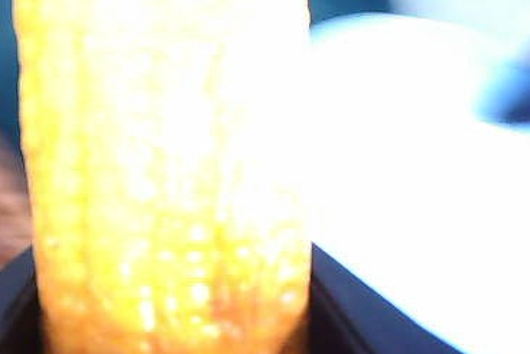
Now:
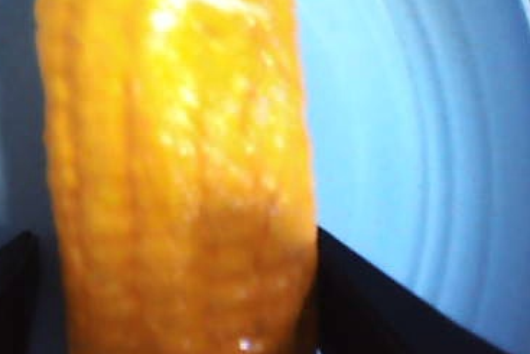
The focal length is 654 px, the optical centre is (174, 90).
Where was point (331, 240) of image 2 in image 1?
on the gripper
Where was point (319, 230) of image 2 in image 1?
on the gripper
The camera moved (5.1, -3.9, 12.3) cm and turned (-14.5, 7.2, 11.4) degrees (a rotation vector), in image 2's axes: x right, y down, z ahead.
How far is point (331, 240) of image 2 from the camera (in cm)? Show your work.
Same point in image 1: it moves with the camera, so can't triangulate
Estimated depth ~ 11.3 cm
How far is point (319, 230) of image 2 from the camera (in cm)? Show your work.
Same point in image 1: it moves with the camera, so can't triangulate
Estimated depth ~ 11.8 cm
